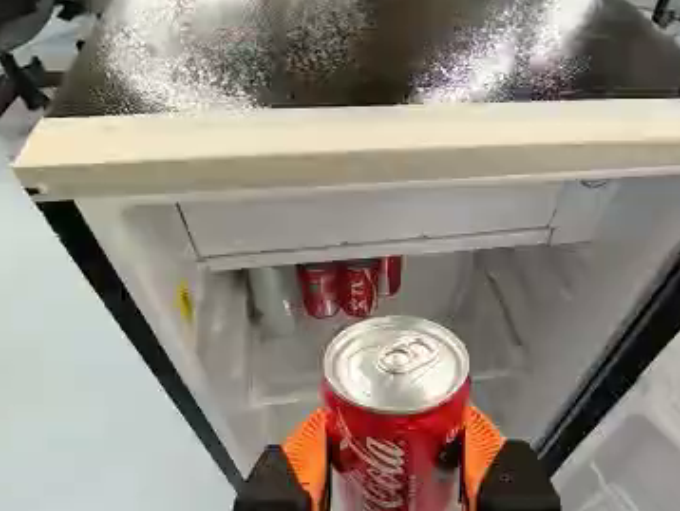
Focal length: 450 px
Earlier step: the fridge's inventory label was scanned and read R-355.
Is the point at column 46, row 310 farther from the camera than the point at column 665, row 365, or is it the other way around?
the point at column 46, row 310
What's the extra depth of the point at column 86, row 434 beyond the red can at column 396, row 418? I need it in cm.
85.4 centimeters
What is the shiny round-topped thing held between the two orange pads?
A Coca-Cola can
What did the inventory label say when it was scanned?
The inventory label read R-355.
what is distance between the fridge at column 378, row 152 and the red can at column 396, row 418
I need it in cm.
18.3 centimeters
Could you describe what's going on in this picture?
A gripper with orange pads is holding a red drink can in front of an open mini fridge. A few more red cans and a pale silvery one sit inside, towards the back. The top of the fridge is dark and speckled with reflected light, and a pale floor shows on the left.
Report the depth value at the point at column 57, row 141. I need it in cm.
28.0 centimeters
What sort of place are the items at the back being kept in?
They are inside a small open fridge with a pale interior.
